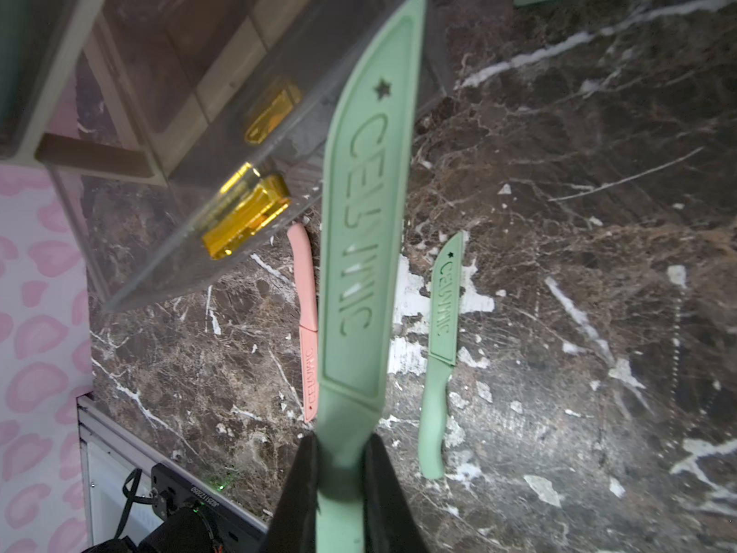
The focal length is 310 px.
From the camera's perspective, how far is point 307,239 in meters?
0.263

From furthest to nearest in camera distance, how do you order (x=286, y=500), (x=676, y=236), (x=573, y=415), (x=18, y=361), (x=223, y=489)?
(x=18, y=361), (x=223, y=489), (x=573, y=415), (x=676, y=236), (x=286, y=500)

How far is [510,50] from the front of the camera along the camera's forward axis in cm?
19.9

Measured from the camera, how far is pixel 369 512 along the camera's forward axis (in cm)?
6.3

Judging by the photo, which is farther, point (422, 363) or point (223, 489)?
point (223, 489)

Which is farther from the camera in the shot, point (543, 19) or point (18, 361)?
point (18, 361)

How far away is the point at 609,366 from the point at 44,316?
0.674m

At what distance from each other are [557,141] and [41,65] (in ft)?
0.856

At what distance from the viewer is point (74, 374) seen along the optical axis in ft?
1.533

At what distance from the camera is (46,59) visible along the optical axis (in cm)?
11.7

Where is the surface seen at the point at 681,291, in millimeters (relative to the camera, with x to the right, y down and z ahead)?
(165, 8, 183)

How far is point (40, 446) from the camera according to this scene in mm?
438

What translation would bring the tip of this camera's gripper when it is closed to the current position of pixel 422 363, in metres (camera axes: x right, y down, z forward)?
(0.049, 0.011, 0.146)

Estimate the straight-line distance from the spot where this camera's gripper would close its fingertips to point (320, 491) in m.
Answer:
0.025

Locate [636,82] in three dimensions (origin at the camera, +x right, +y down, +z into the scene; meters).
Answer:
(0.142, -0.096, 0.180)

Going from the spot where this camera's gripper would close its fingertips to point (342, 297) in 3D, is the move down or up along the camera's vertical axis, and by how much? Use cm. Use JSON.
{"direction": "up", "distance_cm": 4.7}

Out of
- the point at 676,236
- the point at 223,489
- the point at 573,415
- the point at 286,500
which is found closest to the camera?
the point at 286,500

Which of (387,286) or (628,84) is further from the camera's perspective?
(628,84)

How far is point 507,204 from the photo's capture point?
8.20 inches

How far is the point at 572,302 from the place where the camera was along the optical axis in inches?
7.91

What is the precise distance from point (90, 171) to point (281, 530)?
21.1cm

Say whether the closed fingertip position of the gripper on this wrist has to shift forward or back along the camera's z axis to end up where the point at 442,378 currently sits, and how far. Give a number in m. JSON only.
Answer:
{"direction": "forward", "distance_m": 0.136}

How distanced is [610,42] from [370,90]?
0.642ft

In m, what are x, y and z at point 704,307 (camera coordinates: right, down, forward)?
(0.174, 0.015, 0.180)

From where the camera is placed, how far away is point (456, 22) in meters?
0.208

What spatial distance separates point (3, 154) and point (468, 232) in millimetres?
259

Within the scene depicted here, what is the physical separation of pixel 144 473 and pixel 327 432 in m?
0.515
